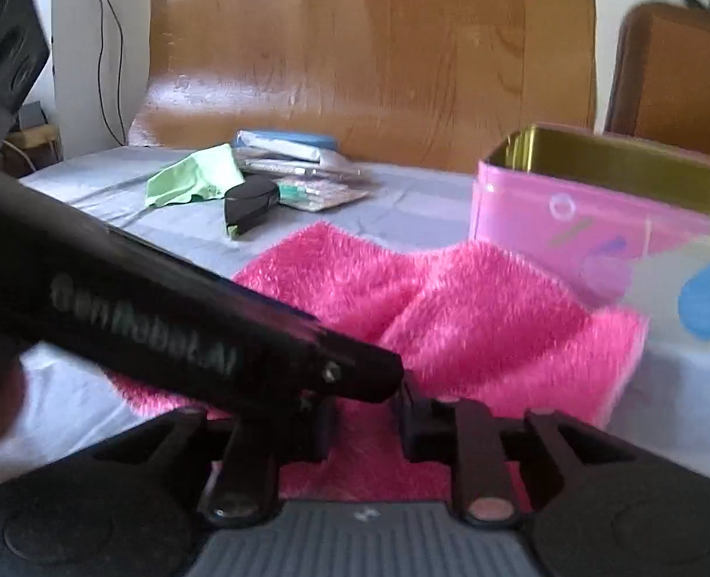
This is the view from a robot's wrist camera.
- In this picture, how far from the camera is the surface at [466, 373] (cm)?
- 15.8 cm.
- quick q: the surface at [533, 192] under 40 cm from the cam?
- Yes.
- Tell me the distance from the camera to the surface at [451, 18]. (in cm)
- 44.6 cm.
